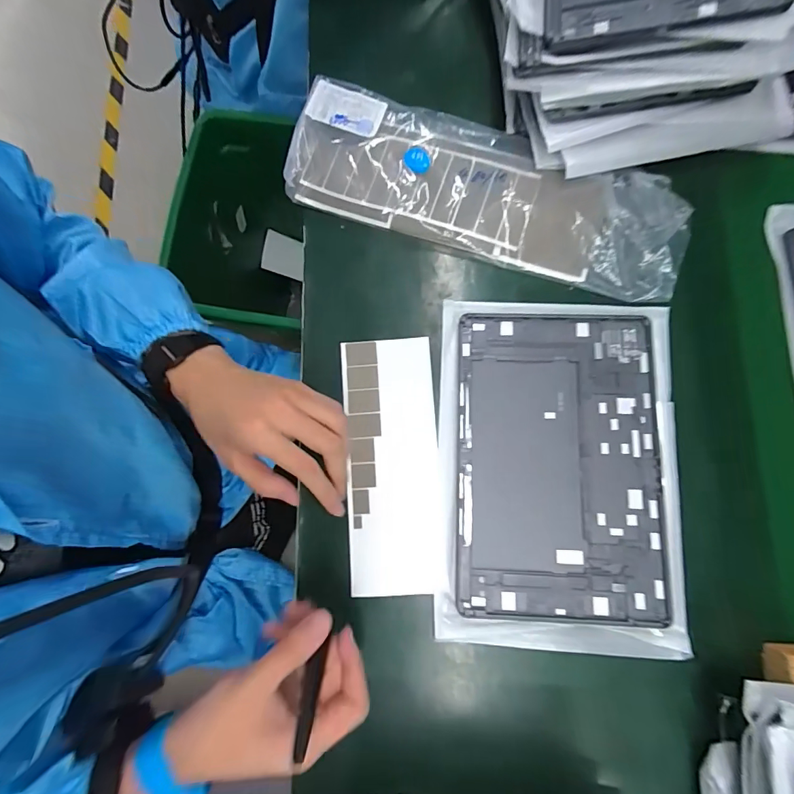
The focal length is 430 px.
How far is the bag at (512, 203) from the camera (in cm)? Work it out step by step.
Edges: (292, 134), (687, 249)
Actual span ≈ 38.0 cm
Span in the image = √((687 - 292)² + (249 - 134)²) = 411 px
Depth = focal length × actual span / span in the image = 430 × 38.0 / 411 = 39.8 cm
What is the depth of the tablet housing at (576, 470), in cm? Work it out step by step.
Edges: (572, 314), (572, 620)
Actual span ≈ 25.9 cm
Span in the image = 620 - 314 = 306 px
Depth = focal length × actual span / span in the image = 430 × 25.9 / 306 = 36.4 cm
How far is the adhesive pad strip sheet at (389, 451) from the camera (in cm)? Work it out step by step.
Edges: (386, 339), (396, 596)
Actual span ≈ 22.3 cm
Span in the image = √((396 - 386)² + (596 - 339)²) = 257 px
Depth = focal length × actual span / span in the image = 430 × 22.3 / 257 = 37.3 cm
